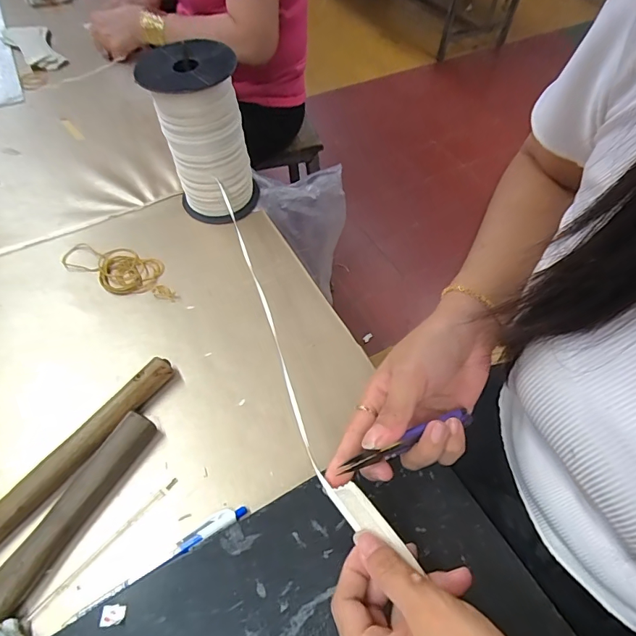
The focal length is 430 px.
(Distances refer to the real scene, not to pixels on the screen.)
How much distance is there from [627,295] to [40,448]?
433mm

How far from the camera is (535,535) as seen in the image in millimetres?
323

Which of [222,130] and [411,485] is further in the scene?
[222,130]

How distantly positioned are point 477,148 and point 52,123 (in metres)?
1.871

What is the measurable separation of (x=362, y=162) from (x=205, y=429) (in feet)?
5.782

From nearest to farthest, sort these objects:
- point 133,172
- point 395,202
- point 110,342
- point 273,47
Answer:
point 110,342 → point 133,172 → point 273,47 → point 395,202

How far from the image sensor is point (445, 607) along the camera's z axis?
0.204 m

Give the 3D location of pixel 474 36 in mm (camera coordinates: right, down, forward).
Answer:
(840, -1514, 2305)

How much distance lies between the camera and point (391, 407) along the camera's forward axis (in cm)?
28.7

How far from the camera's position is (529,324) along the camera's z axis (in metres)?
0.223

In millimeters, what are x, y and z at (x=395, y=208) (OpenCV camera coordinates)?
(332, -464, 1825)

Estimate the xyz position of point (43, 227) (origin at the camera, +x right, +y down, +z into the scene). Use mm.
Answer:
(-331, -109, 517)

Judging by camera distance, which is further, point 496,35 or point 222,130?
point 496,35

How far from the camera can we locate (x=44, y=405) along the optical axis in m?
0.392

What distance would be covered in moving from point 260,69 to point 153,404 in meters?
0.706

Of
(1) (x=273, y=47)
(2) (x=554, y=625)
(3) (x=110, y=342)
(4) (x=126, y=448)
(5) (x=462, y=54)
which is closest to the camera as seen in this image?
(2) (x=554, y=625)

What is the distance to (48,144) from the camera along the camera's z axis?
24.17 inches

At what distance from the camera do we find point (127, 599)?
0.941 ft

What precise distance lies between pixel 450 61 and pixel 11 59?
7.058 ft

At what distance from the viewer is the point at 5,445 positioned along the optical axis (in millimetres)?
368

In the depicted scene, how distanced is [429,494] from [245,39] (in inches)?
28.72

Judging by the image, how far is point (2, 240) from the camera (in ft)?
1.663

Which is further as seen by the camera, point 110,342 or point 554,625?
point 110,342
